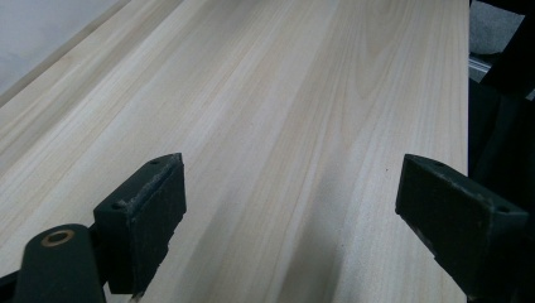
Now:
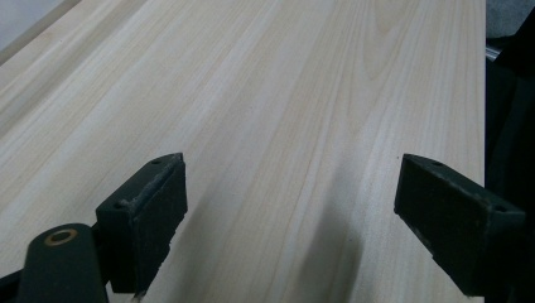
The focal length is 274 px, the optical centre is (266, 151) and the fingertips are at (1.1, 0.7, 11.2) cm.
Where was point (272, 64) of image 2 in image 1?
[272, 84]
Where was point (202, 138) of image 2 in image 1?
[207, 151]
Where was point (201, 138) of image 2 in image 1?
[206, 151]
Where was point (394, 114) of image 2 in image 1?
[383, 129]
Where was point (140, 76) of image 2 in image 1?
[151, 95]
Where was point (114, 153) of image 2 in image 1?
[127, 165]
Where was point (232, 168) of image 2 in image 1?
[235, 179]
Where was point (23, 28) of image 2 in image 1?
[48, 53]
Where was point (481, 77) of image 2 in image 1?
[464, 95]
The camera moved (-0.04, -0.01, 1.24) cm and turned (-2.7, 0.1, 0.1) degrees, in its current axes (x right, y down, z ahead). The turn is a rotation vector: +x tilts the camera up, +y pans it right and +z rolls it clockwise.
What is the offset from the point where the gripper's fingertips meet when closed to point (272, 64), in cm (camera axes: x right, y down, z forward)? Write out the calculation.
In image 1: (272, 84)
Lens distortion: small
Without the rotation = (272, 84) rotated by (2.7, -0.1, -0.1) degrees = (271, 70)
Shift in y = 70 - 64 = 6 px, too small to triangulate
Depth: about 15.4 cm
Right of the camera = (x - centre x) * depth / focal length = (272 - 266) * 15.4 / 274 = 0.3 cm
Down from the camera = (y - centre y) * depth / focal length = (64 - 151) * 15.4 / 274 = -4.9 cm
Offset = (right, down, depth) - fingertips = (0.3, -4.9, 15.4) - (1.1, 0.7, 11.2) = (-0.8, -5.6, 4.2) cm
Between the fingers? no
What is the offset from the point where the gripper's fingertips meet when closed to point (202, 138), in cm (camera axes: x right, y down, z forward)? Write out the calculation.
In image 1: (207, 151)
Lens distortion: small
Without the rotation = (207, 151) rotated by (2.7, -0.1, -0.1) degrees = (206, 138)
Shift in x = 206 - 202 = 4 px, too small to triangulate
Depth: about 12.9 cm
Right of the camera = (x - centre x) * depth / focal length = (202 - 266) * 12.9 / 274 = -3.0 cm
Down from the camera = (y - centre y) * depth / focal length = (138 - 151) * 12.9 / 274 = -0.6 cm
Offset = (right, down, depth) - fingertips = (-3.0, -0.6, 12.9) - (1.1, 0.7, 11.2) = (-4.1, -1.3, 1.7) cm
Between the fingers? no
